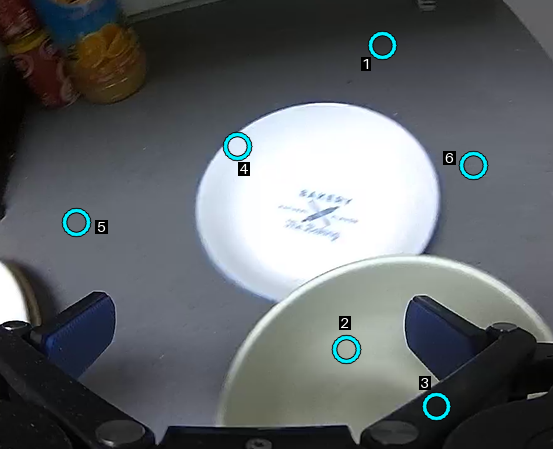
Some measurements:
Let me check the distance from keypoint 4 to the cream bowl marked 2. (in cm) Approx. 19.0 centimetres
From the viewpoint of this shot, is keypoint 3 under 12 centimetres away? Yes
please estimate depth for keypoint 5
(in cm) Approx. 37.6 centimetres
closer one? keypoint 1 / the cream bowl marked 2 The cream bowl marked 2
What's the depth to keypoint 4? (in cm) Approx. 35.2 centimetres
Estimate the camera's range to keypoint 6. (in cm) Approx. 34.3 centimetres
